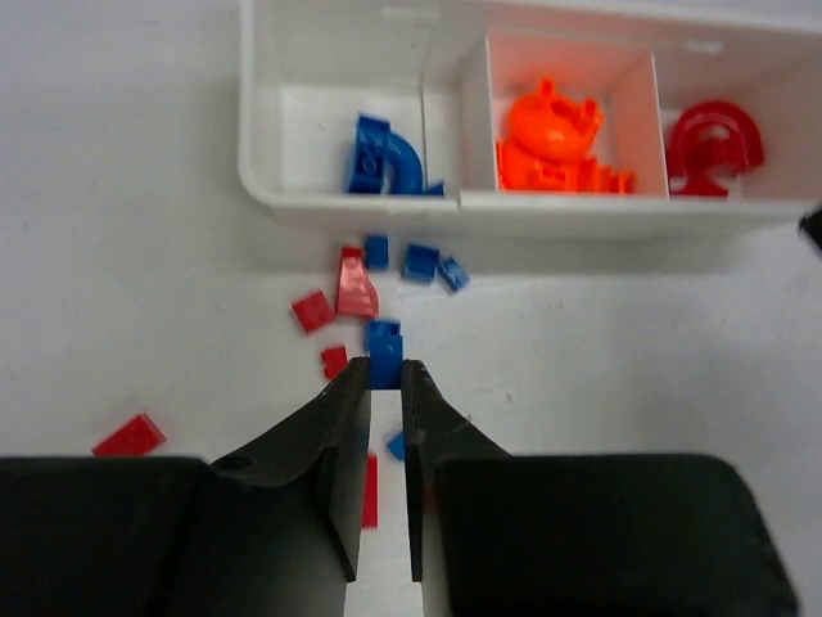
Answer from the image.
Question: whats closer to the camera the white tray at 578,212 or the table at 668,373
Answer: The white tray

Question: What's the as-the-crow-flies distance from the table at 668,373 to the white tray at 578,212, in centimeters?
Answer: Approximately 12.1 cm

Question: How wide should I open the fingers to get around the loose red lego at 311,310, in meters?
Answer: Approximately 0.016 m

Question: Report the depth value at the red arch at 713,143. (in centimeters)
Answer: Approximately 26.7 cm

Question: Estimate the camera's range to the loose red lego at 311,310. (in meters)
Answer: Approximately 0.233 m

